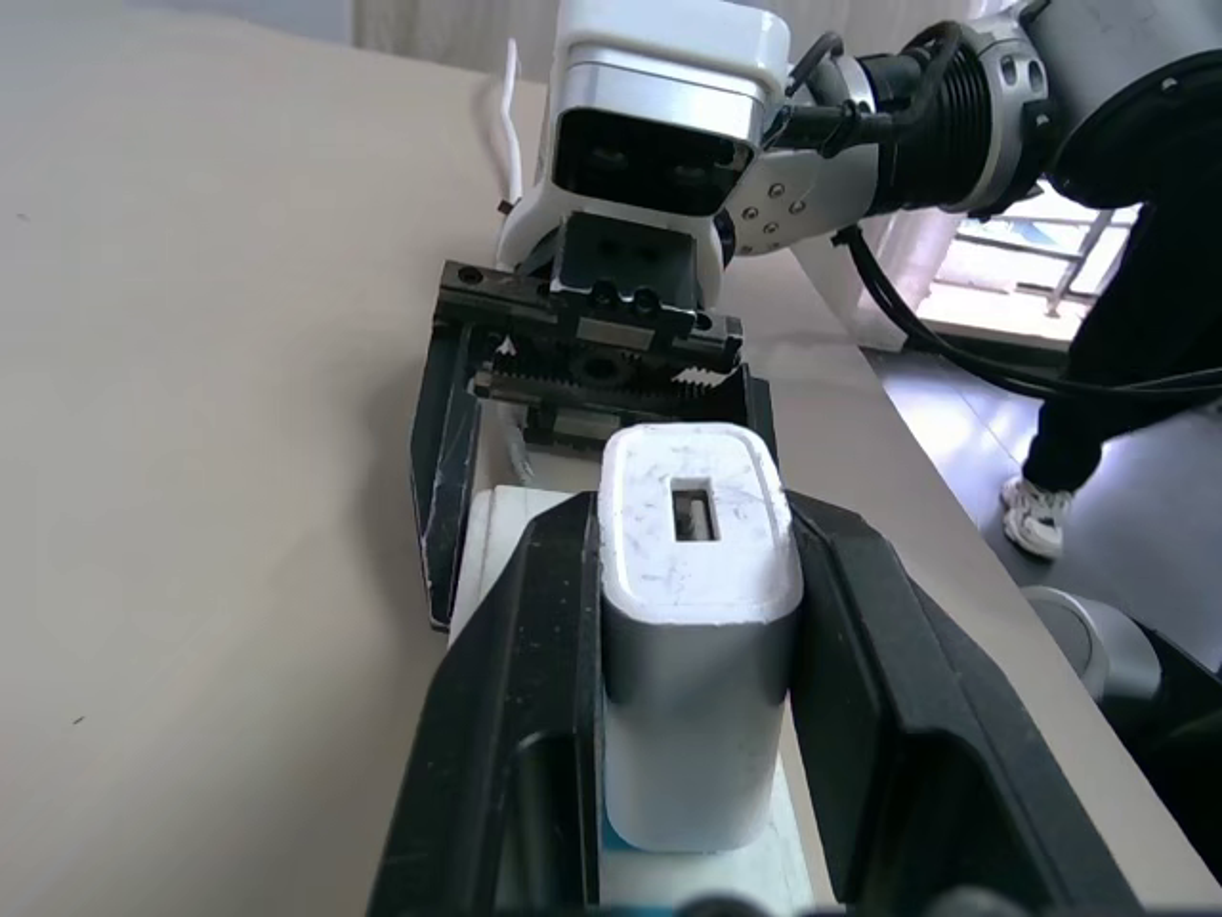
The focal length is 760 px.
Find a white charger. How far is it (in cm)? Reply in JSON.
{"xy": [695, 648], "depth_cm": 7.9}
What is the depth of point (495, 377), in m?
0.185
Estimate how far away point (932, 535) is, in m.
0.234
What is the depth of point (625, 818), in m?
0.101
